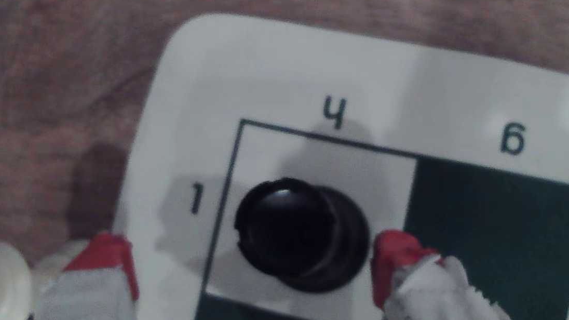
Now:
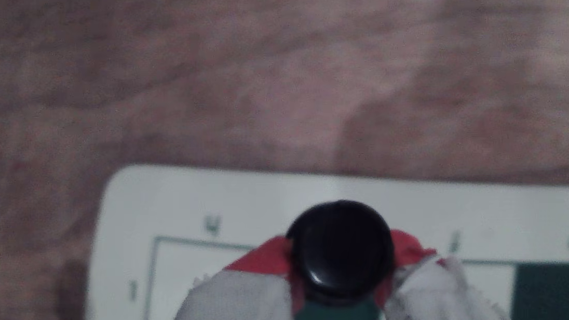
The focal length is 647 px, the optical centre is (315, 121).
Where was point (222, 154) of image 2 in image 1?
[351, 11]
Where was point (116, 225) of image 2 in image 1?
[175, 96]
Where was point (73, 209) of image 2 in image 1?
[111, 70]
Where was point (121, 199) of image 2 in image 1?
[189, 60]
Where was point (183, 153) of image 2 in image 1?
[292, 4]
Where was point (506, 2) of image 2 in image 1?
out of view
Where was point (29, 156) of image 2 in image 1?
out of view
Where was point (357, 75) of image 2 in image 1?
out of view
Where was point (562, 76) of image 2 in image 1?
out of view
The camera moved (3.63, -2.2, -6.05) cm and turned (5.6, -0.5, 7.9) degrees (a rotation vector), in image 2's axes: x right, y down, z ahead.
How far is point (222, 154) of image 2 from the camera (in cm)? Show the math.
In image 1: (351, 11)
Lens distortion: small
Without the rotation = (351, 11) rotated by (-5.6, 0.5, -7.9) degrees = (345, 71)
Disparity in x = 345 - 222 = 123 px
Pixels from centre = 345 - 315 = 30 px
Depth = (focal length * move right - pixels from centre * move ahead) / disparity = (647 * 3.63 - 30 * (-6.05)) / 123 = (2348.61 - (-181.5)) / 123 = 2530.11 / 123 = 20.6 cm
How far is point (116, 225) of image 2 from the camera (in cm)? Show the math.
In image 1: (175, 96)
Lens distortion: too large to triangulate
Estimated depth ~ 20.3 cm
